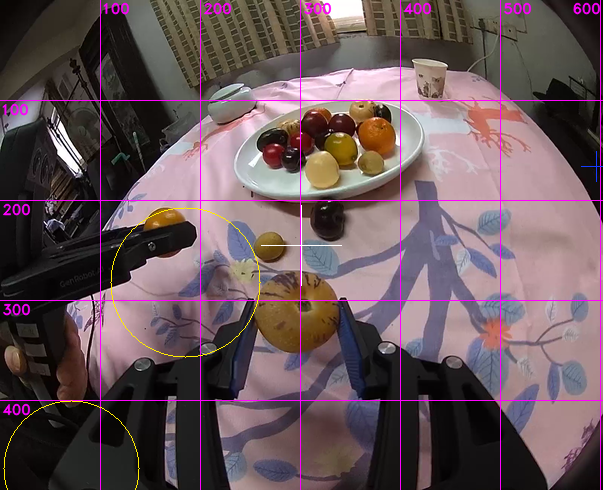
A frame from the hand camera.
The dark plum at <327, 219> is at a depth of 19.9 centimeters.
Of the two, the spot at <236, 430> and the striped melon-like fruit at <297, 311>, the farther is the spot at <236, 430>.
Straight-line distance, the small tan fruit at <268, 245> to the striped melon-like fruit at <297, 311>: 11.5 centimeters.
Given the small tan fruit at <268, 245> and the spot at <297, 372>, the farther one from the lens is the small tan fruit at <268, 245>.
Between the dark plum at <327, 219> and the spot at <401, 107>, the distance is 31.9 centimeters.
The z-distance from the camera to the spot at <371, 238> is 20.0 centimeters.
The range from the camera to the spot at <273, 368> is 15.4 centimeters.
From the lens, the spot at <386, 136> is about 23.0 centimeters away.
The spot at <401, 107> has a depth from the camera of 34.2 centimeters.
